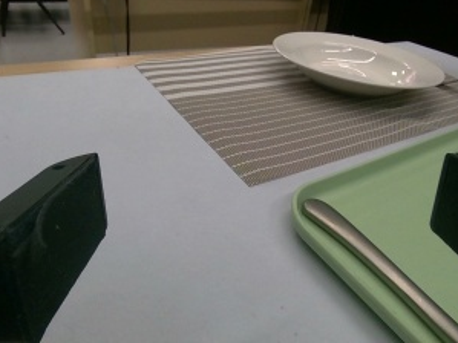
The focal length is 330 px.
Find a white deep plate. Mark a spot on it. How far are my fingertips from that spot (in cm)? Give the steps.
Where the fingertips would meet: pixel (260, 181), depth ≈ 11.4 cm
White deep plate: pixel (357, 65), depth ≈ 48.0 cm
Forward = object depth − fingertip depth = 48.0 − 11.4 = 36.6 cm
Right of the fingertips ≈ 17.1 cm
Down from the fingertips ≈ -14.4 cm
Total distance = √(forward² + right² + down²) = √(36.6² + 17.1² + (-14.4)²) = 42.9 cm
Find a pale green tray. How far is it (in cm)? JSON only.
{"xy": [382, 193], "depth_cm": 24.2}
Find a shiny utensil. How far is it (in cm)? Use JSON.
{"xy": [319, 212], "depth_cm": 20.7}
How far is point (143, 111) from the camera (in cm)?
31.7
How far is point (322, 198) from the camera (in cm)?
22.9
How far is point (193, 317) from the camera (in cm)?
15.3
